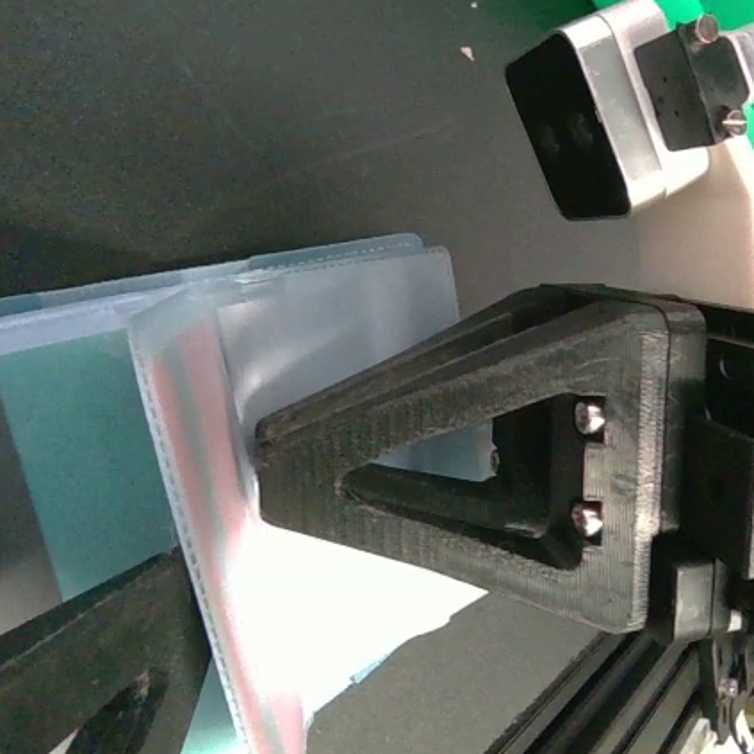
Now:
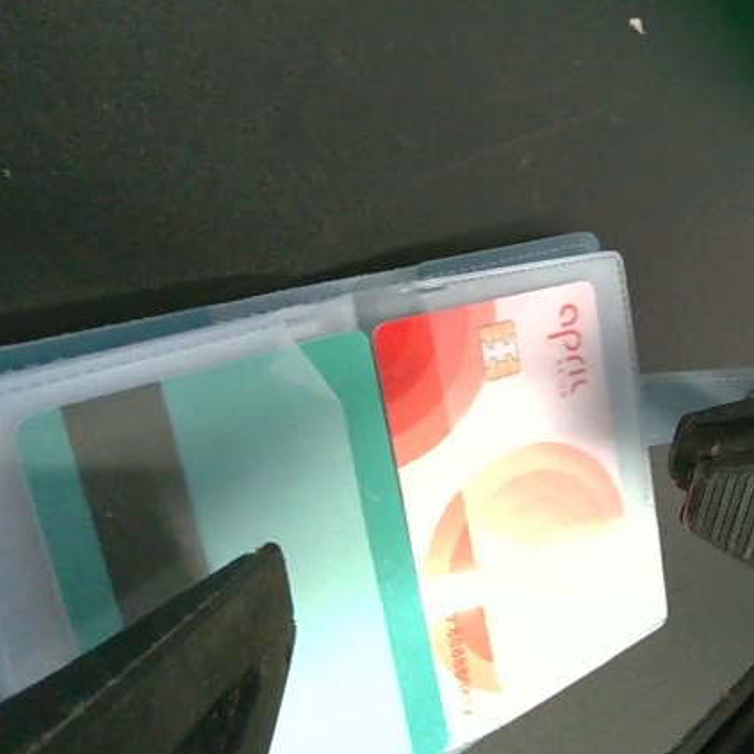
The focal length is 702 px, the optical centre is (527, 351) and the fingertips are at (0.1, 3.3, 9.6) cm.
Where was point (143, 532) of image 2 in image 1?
out of view
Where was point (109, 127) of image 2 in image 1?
out of view
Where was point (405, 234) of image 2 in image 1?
[252, 229]
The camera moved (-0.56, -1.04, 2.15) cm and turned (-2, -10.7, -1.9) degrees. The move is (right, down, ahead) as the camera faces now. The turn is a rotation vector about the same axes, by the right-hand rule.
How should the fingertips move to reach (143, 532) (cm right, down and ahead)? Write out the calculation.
Same point in image 1: out of view, so can't triangulate
Depth by eye: about 9.5 cm
Right of the camera = (x - centre x) * depth / focal length = (143 - 527) * 9.5 / 702 = -5.2 cm
Down from the camera = (y - centre y) * depth / focal length = (532 - 351) * 9.5 / 702 = 2.4 cm
Offset = (right, down, depth) - fingertips = (-5.2, 2.4, 9.5) - (0.1, 3.3, 9.6) = (-5.3, -0.9, -0.1) cm
Would the fingertips close on that exact spot? no
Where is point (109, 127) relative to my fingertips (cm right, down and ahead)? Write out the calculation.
Same point in image 1: out of view, so can't triangulate
Depth by eye: about 10.2 cm
Right of the camera = (x - centre x) * depth / focal length = (109 - 527) * 10.2 / 702 = -6.1 cm
Down from the camera = (y - centre y) * depth / focal length = (127 - 351) * 10.2 / 702 = -3.3 cm
Offset = (right, down, depth) - fingertips = (-6.1, -3.3, 10.2) - (0.1, 3.3, 9.6) = (-6.2, -6.6, 0.6) cm
Would the fingertips close on that exact spot? no
